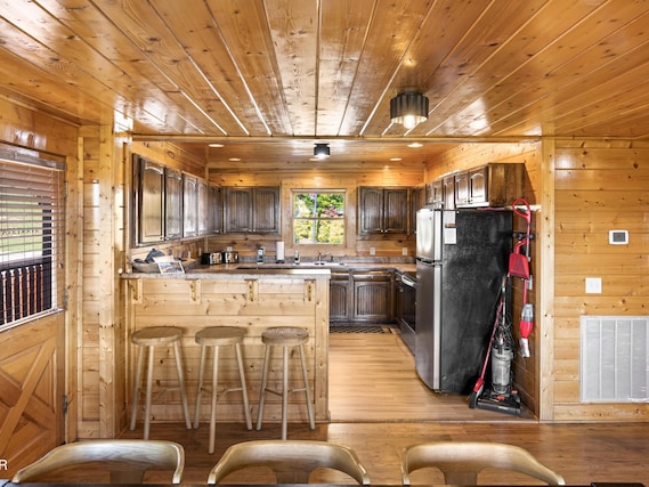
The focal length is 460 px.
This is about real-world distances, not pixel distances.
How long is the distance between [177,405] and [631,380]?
374 cm

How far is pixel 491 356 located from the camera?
4213 mm

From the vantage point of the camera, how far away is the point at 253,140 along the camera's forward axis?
13.0 ft

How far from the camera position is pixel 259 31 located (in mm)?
1803

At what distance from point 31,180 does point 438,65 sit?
2513 millimetres

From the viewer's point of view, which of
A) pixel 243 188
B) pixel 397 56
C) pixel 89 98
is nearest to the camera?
pixel 397 56

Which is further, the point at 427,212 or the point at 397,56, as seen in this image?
the point at 427,212

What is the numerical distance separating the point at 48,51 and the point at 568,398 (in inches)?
168

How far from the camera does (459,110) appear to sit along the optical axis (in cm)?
300

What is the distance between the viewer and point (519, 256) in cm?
394

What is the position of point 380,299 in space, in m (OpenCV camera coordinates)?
(0.83, 0.83, 6.80)

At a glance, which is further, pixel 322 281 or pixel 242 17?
pixel 322 281

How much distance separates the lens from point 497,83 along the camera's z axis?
2.45 m

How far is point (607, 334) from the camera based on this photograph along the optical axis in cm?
381

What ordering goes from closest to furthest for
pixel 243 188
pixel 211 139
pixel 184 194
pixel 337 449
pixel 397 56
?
1. pixel 337 449
2. pixel 397 56
3. pixel 211 139
4. pixel 184 194
5. pixel 243 188

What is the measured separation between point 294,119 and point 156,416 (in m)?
2.61

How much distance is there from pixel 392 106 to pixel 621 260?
2.53 metres

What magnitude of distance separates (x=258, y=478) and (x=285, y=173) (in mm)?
5044

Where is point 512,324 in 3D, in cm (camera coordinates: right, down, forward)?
(173, 74, 421)

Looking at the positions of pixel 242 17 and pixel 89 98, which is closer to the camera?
pixel 242 17

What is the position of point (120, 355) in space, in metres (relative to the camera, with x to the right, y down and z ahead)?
(-1.59, 0.87, 3.55)

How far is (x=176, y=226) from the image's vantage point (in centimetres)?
488

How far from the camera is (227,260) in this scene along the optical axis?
693 cm
